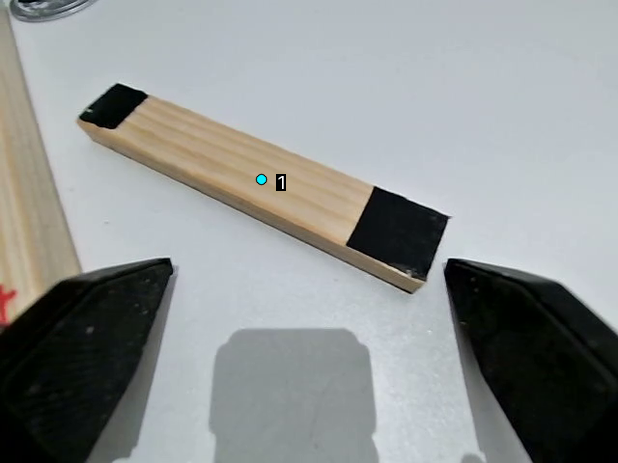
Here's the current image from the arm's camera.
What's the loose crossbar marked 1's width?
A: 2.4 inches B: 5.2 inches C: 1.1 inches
C
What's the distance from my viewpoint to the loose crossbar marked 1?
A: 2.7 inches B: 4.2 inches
B
